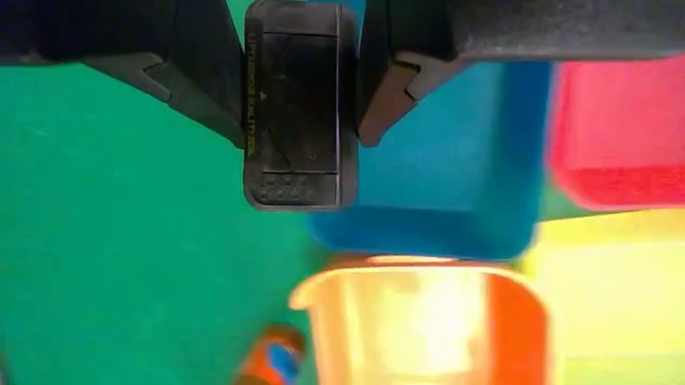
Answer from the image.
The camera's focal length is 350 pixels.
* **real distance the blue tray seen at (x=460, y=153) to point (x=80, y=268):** 0.377m.
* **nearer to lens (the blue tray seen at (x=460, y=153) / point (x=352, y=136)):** Point (x=352, y=136).
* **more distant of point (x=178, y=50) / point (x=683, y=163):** Point (x=683, y=163).
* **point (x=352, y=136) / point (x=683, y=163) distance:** 0.254m.
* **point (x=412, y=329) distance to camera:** 0.290m.
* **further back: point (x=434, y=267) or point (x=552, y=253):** Point (x=552, y=253).
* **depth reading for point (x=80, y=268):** 0.346m.
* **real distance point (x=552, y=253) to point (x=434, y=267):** 0.117m.
